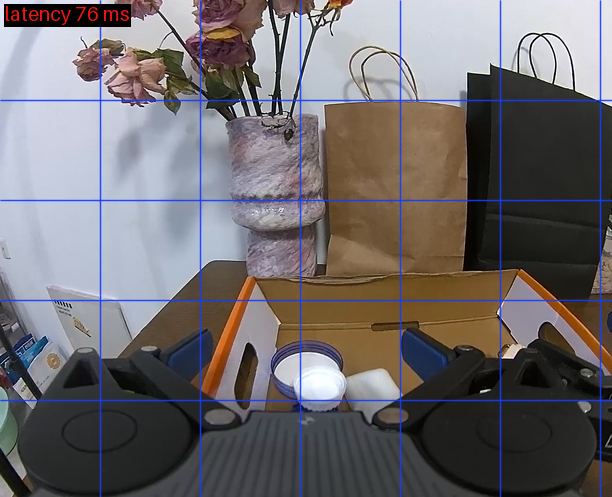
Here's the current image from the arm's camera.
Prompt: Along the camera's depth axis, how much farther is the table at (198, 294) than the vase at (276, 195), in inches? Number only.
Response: 2.4

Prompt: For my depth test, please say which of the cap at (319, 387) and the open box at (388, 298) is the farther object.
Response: open box

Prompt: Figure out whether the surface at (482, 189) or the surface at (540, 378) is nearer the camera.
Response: surface at (540, 378)

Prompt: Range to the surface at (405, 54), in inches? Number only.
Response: 14.5

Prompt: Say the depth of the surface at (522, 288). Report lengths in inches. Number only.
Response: 11.2

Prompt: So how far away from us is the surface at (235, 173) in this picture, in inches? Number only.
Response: 14.5

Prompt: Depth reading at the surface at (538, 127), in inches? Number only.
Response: 10.9

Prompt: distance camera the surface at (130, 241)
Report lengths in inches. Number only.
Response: 23.4

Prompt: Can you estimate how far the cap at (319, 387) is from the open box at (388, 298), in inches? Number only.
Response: 5.8

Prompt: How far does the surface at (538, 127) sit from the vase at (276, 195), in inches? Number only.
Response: 14.4

